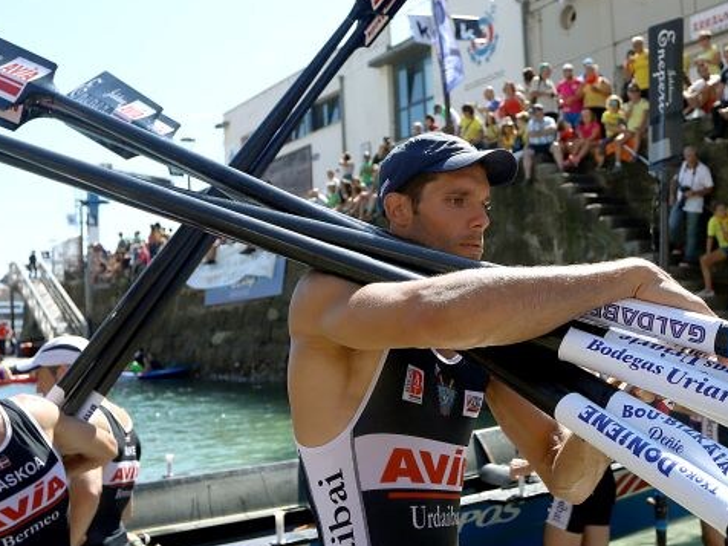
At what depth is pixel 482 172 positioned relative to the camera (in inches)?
90.2

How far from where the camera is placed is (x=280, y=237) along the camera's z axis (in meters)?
2.12

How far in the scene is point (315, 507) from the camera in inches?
87.1

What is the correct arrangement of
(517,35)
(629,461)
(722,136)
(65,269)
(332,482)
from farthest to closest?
(65,269) → (517,35) → (722,136) → (332,482) → (629,461)

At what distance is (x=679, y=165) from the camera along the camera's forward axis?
12.8 meters

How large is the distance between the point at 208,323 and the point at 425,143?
25857 mm

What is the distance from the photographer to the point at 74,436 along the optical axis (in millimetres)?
3753

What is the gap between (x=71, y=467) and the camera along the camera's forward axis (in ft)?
13.1

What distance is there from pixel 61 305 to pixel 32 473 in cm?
3545

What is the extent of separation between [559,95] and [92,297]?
23.8m

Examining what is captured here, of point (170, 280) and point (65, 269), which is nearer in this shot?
point (170, 280)

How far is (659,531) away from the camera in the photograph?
599 centimetres

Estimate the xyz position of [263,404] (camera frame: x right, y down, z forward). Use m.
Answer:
(-2.17, 2.90, 21.13)

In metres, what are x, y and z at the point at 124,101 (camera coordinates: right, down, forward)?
(-0.98, -0.71, 4.07)

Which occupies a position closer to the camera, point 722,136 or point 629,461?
point 629,461

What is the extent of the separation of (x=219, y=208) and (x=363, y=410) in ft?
1.90

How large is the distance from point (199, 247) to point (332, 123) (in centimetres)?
3042

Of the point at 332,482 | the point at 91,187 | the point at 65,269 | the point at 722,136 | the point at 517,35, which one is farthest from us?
the point at 65,269

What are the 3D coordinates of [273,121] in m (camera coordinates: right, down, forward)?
(-0.37, -0.63, 3.98)

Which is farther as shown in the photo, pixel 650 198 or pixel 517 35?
pixel 517 35

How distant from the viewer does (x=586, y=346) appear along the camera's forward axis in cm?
174

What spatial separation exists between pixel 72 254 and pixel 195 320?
41.9 ft

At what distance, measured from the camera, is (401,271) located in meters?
1.93
